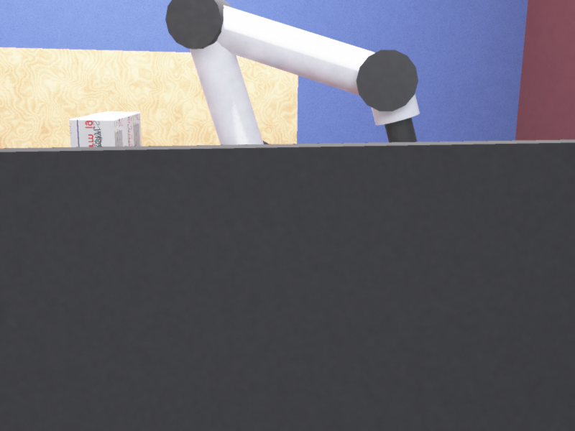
(1) point 366,92 vs point 208,309, which is further away
Solution: Point 366,92.
(2) Between point 241,90 and point 174,3, what's the distance?
Solution: 192 millimeters.
(3) Can you tell how far point 292,77 is from the camera?
Solution: 1766 millimeters.
(4) Quick one: depth of point 174,3?
Solution: 1093 millimeters.
(5) Report the depth value at point 24,100.
Solution: 1580 millimeters.
(6) What's the depth of point 121,134 in this frame?
Solution: 791 millimeters.
(7) What's the as-the-crow-flies distance from point 121,134 to point 366,92?
Solution: 447 millimeters.
(8) How far is point 241,90 from where the picture was taken?
Solution: 1140 millimeters.
